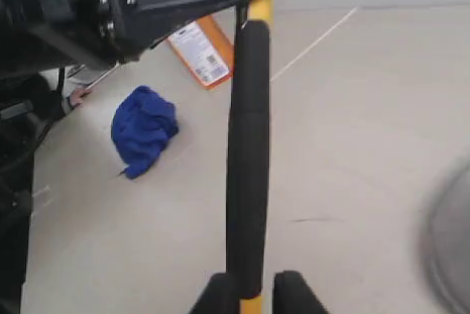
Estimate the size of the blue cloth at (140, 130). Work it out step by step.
Physical span ≈ 13.5 cm
Opposite edges: (121, 156), (163, 99)
Span in pixels = √((163 - 121)² + (156 - 99)²) = 71 px
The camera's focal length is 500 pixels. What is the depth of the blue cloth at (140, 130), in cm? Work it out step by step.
Depth = focal length · physical span / span in pixels = 500 · 13.5 / 71 = 95.1 cm
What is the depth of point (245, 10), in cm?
21.2
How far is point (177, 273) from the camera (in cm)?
54.1
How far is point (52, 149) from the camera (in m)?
1.390
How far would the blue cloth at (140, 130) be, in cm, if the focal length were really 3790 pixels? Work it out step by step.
Depth = focal length · physical span / span in pixels = 3790 · 13.5 / 71 = 720.6 cm
